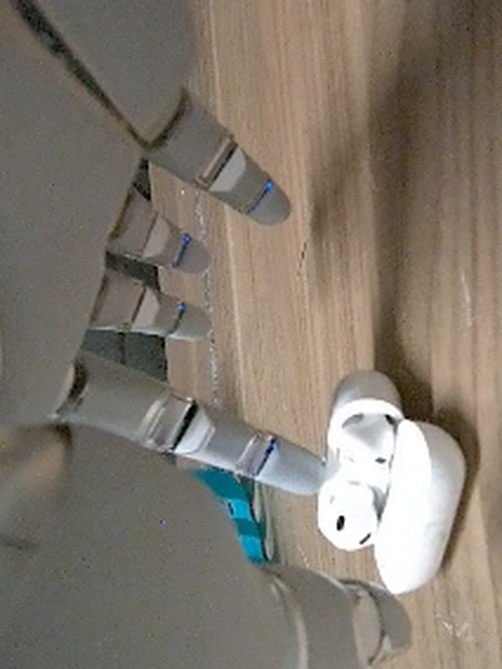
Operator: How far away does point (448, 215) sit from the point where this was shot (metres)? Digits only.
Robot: 0.152
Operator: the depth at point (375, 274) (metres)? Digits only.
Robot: 0.191
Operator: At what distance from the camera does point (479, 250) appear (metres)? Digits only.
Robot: 0.143
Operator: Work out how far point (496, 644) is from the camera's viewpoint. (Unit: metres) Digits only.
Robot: 0.153
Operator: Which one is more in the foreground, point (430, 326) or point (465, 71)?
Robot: point (465, 71)
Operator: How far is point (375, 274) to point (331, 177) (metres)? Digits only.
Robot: 0.048
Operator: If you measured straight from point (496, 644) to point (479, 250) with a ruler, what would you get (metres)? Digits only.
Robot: 0.111
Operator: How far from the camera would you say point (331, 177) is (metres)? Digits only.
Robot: 0.213
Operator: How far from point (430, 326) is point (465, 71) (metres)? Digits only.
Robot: 0.071
